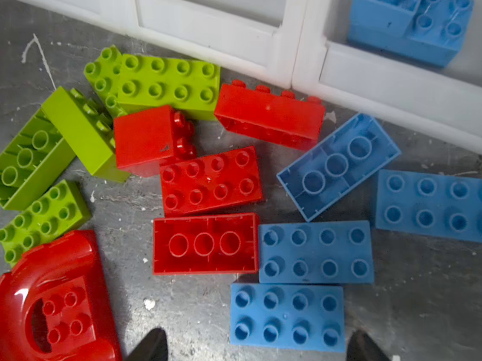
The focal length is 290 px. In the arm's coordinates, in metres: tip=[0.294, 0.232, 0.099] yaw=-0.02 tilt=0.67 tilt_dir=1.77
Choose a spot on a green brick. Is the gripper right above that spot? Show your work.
Green brick: at (39, 155)
Where the gripper would land: (278, 299)
Offset right in the image ≈ -0.169 m
Offset up in the image ≈ 0.085 m
Image right, in the arm's axes = (cos(yaw), sin(yaw)) = (cos(-0.02), sin(-0.02)) = (1.000, -0.020)
Image up, in the arm's axes = (-sin(yaw), cos(yaw)) = (0.020, 1.000)
Move = offset right × image right + offset up × image up = -0.169 × (1.000, -0.020) + 0.085 × (0.020, 1.000) = (-0.167, 0.088) m
Goal = tip + move = (0.294, 0.232) + (-0.167, 0.088) = (0.127, 0.320) m
Distance to move = √((-0.167)² + 0.088²) = 0.189 m
Lined up (within 0.02 m)? 0.189 ≥ 0.02, so no
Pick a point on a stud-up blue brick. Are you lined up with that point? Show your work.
Stud-up blue brick: at (448, 206)
Where the gripper would land: (278, 299)
Offset right in the image ≈ 0.093 m
Offset up in the image ≈ 0.047 m
Image right, in the arm's axes = (cos(yaw), sin(yaw)) = (cos(-0.02), sin(-0.02)) = (1.000, -0.020)
Image up, in the arm's axes = (-sin(yaw), cos(yaw)) = (0.020, 1.000)
Move = offset right × image right + offset up × image up = 0.093 × (1.000, -0.020) + 0.047 × (0.020, 1.000) = (0.094, 0.045) m
Goal = tip + move = (0.294, 0.232) + (0.094, 0.045) = (0.388, 0.277) m
Distance to move = √(0.094² + 0.045²) = 0.104 m
Lined up (within 0.02 m)? 0.104 ≥ 0.02, so no
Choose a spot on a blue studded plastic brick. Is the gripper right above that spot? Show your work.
Blue studded plastic brick: at (357, 150)
Where the gripper would land: (278, 299)
Offset right in the image ≈ 0.047 m
Offset up in the image ≈ 0.079 m
Image right, in the arm's axes = (cos(yaw), sin(yaw)) = (cos(-0.02), sin(-0.02)) = (1.000, -0.020)
Image up, in the arm's axes = (-sin(yaw), cos(yaw)) = (0.020, 1.000)
Move = offset right × image right + offset up × image up = 0.047 × (1.000, -0.020) + 0.079 × (0.020, 1.000) = (0.049, 0.078) m
Goal = tip + move = (0.294, 0.232) + (0.049, 0.078) = (0.343, 0.310) m
Distance to move = √(0.049² + 0.078²) = 0.092 m
Lined up (within 0.02 m)? 0.092 ≥ 0.02, so no
